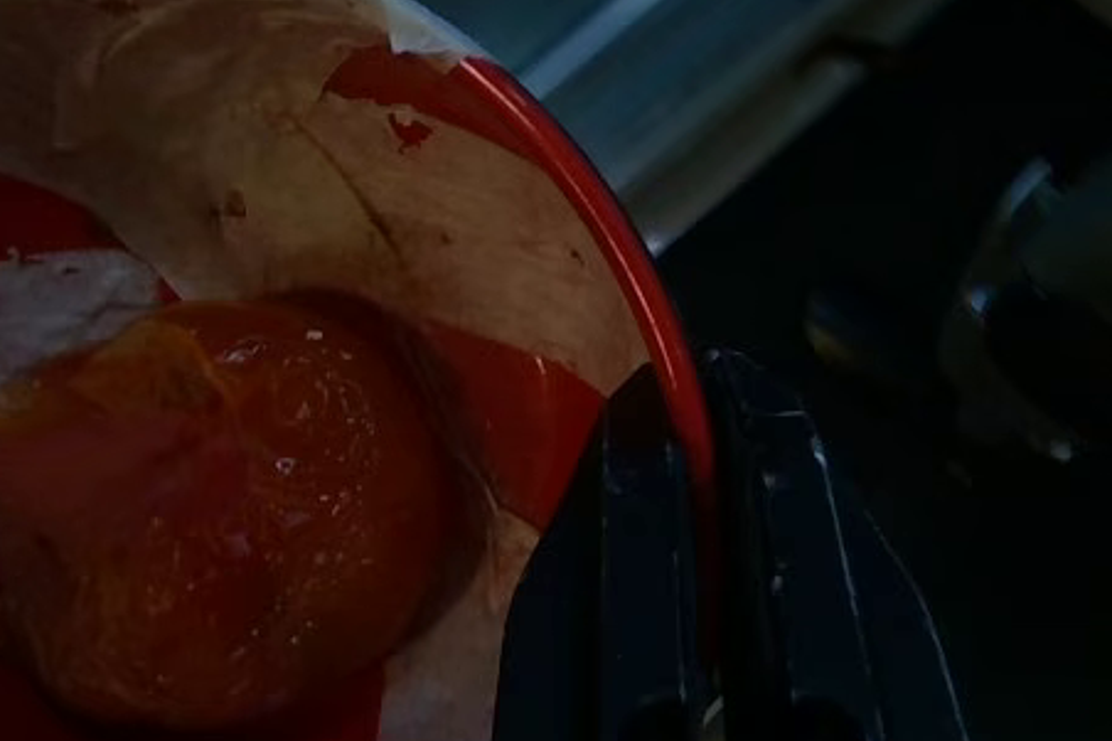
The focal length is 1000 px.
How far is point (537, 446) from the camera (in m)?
0.135
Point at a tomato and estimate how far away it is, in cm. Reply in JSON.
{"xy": [215, 491], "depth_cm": 12.6}
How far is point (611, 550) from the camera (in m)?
0.073
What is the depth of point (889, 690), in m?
0.066
